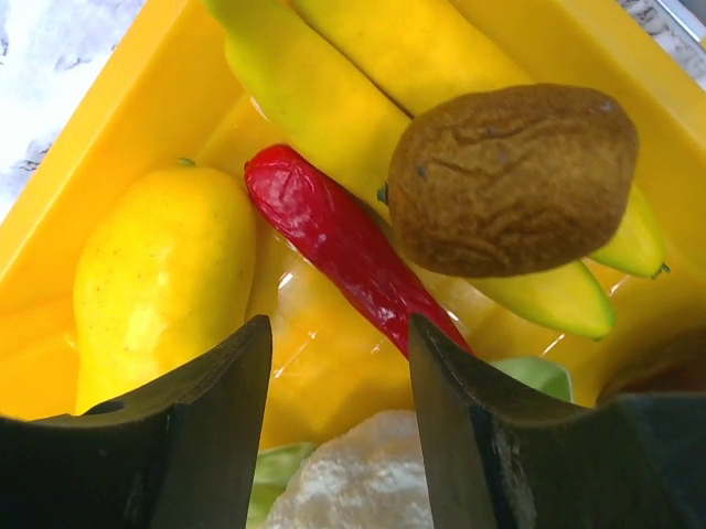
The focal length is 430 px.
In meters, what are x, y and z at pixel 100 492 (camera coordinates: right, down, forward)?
(-0.033, 0.029, 0.055)

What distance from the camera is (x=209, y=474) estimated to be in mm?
84

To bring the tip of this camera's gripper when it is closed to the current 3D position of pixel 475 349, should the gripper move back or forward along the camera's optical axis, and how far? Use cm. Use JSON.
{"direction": "forward", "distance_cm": 4.0}

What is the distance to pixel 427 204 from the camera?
113mm

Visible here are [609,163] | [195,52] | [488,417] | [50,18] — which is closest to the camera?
[488,417]

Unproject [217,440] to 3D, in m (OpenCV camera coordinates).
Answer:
(-0.029, 0.036, 0.089)

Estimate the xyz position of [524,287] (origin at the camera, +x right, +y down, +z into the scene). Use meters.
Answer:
(0.058, 0.007, 0.150)

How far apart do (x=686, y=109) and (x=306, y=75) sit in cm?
10.7

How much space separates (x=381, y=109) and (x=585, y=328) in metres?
0.102

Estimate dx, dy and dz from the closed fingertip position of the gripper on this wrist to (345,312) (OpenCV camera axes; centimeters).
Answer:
(0.2, 0.1, 4.5)

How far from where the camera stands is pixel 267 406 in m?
0.206

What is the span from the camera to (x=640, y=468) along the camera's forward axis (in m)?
0.032

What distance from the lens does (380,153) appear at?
0.146 metres

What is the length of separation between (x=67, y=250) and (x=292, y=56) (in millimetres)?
104

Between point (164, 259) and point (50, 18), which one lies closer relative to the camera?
point (164, 259)

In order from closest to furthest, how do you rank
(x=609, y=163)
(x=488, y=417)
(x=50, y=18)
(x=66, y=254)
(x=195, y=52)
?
(x=488, y=417), (x=609, y=163), (x=195, y=52), (x=66, y=254), (x=50, y=18)

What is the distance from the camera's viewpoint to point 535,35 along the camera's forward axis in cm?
12.3

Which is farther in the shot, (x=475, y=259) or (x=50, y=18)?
(x=50, y=18)

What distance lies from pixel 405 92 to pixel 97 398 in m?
0.151

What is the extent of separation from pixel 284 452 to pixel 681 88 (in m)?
0.196

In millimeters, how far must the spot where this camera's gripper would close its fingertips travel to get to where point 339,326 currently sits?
47

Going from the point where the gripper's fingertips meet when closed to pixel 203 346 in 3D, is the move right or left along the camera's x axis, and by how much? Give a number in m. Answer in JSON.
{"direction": "left", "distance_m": 0.049}

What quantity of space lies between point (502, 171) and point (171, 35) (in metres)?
0.097

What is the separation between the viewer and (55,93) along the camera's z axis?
0.185m

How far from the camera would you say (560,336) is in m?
0.188

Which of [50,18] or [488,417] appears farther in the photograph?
[50,18]

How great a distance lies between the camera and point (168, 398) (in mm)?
79
